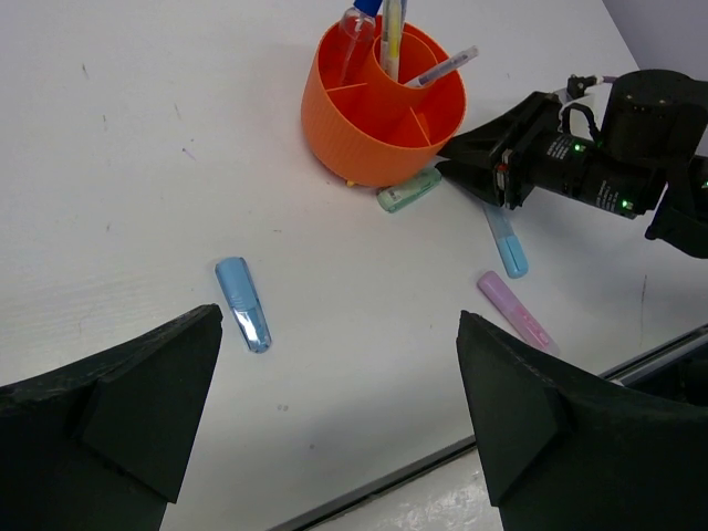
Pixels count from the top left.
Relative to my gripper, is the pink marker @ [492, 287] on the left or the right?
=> Right.
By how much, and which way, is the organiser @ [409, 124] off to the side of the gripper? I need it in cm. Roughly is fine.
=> Right by 5 cm.
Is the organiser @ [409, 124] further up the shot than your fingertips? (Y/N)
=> Y.
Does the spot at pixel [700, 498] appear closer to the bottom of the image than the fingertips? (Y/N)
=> Y.
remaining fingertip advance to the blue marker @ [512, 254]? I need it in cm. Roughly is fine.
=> About 24 cm.
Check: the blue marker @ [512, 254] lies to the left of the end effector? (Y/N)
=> N.
